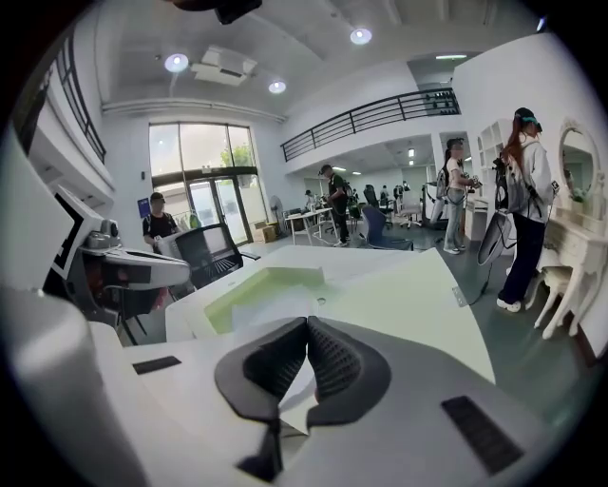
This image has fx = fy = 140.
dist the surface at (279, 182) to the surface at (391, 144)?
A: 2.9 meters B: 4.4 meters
B
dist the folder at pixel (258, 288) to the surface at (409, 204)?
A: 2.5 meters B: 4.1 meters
B
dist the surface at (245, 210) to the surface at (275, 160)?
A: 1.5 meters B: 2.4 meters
B
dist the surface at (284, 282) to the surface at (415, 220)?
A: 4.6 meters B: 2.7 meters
A
